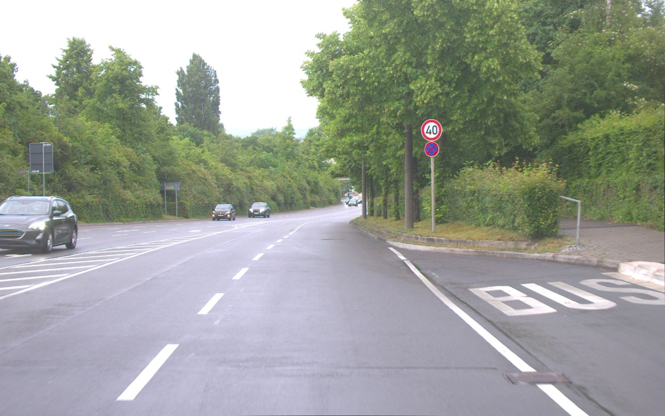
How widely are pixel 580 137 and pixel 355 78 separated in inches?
297

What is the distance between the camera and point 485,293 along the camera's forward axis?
17.8 m

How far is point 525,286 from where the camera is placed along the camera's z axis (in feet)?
60.7

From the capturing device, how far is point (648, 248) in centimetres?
2233

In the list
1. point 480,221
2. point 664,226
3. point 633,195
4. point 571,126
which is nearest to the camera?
point 664,226

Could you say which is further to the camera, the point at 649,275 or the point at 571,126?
the point at 571,126

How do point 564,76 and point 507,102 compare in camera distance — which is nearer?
point 507,102

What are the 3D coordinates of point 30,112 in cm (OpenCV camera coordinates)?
(-1793, -543, 7099)

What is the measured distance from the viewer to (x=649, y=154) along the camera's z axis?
94.1ft

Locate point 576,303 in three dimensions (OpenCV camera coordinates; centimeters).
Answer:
(322, 129, 1548)

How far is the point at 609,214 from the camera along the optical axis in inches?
1216

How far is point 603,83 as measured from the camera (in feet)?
125

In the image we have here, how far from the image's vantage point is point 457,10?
34.2 metres

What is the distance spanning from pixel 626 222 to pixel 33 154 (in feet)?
135

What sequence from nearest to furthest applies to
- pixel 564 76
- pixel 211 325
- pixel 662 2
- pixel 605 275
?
pixel 211 325 → pixel 605 275 → pixel 564 76 → pixel 662 2

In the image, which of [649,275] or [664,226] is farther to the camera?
[664,226]

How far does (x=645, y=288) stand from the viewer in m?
16.9

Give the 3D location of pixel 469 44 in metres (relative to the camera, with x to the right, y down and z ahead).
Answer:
(4.03, -4.56, 34.29)

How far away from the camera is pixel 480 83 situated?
3489cm

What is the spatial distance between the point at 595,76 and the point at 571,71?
215 centimetres

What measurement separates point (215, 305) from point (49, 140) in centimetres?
5635

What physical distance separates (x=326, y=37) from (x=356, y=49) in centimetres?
120

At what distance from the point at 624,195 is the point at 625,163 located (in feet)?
3.53
